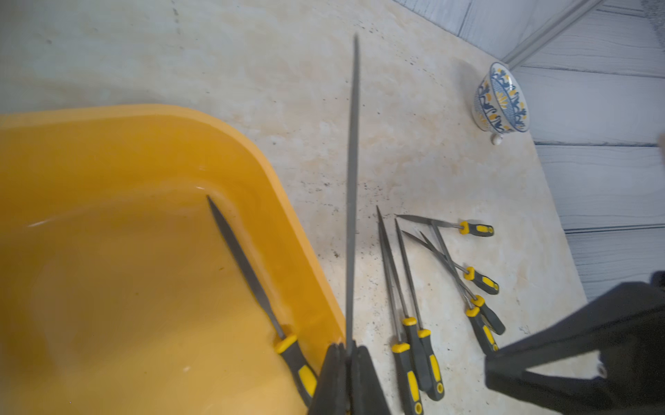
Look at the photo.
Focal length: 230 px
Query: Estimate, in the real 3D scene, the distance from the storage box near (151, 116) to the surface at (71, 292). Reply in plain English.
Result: Straight-line distance, the storage box near (151, 116) to the surface at (71, 292): 0.101 m.
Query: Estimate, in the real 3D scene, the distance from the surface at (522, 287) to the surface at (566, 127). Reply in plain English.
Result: Straight-line distance, the surface at (522, 287) to the surface at (566, 127): 0.431 m.
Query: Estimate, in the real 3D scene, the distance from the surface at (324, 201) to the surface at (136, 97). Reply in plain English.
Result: Straight-line distance, the surface at (324, 201) to the surface at (136, 97): 0.161 m.
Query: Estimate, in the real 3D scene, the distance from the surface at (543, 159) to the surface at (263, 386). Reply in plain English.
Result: Straight-line distance, the surface at (543, 159) to the surface at (263, 386): 0.766 m.
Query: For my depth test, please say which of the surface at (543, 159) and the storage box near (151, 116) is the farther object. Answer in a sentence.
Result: Measured from the camera, the farther of the surface at (543, 159) and the storage box near (151, 116) is the surface at (543, 159).
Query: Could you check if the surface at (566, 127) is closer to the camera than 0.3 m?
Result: nope
